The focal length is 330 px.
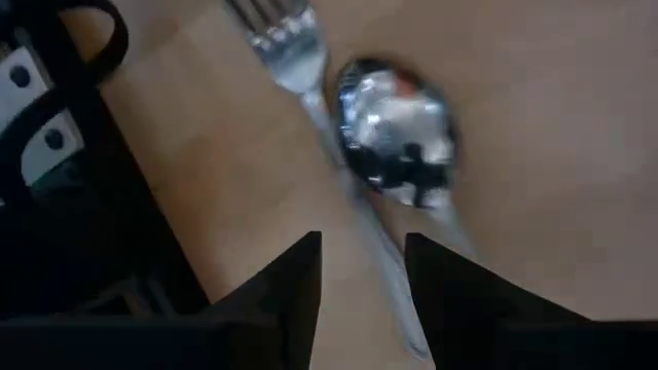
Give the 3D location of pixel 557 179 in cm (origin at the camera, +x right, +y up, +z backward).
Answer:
(8.2, 0.3, -12.0)

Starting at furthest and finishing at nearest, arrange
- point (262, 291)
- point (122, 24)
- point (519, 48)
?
point (122, 24)
point (519, 48)
point (262, 291)

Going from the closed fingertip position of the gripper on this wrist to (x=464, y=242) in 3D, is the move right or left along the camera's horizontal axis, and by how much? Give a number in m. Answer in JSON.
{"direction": "right", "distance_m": 0.044}

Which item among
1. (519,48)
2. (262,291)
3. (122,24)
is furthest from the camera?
(122,24)

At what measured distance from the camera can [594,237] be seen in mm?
120

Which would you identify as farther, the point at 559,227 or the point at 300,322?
the point at 559,227

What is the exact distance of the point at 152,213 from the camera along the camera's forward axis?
0.533ft

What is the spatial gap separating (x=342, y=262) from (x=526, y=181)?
0.266ft

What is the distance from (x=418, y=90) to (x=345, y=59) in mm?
32

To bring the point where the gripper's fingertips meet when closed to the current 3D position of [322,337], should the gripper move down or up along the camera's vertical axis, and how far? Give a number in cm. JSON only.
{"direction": "down", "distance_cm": 5.5}

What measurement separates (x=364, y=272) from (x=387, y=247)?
0.017 metres

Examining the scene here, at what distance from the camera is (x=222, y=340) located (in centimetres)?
3.5

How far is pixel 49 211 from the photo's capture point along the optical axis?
11.8 cm

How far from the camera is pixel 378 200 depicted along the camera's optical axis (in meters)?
0.142

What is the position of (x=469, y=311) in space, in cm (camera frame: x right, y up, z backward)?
(2.7, -2.5, -6.6)

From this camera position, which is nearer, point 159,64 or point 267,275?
point 267,275

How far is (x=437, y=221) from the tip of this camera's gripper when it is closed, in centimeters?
4.4

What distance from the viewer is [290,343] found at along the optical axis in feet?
0.208

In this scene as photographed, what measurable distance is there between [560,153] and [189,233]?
0.168 m

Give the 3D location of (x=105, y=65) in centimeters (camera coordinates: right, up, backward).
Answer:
(-10.8, 5.9, -15.7)

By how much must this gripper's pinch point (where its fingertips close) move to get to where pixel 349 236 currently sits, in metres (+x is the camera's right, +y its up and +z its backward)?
(-0.003, -0.002, -0.037)

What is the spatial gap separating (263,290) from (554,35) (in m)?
0.121

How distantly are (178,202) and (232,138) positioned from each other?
0.159 feet

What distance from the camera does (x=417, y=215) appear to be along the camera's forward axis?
13.9cm

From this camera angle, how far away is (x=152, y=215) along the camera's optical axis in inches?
6.37

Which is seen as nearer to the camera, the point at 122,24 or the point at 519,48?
the point at 519,48

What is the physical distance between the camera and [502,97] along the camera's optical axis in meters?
0.118
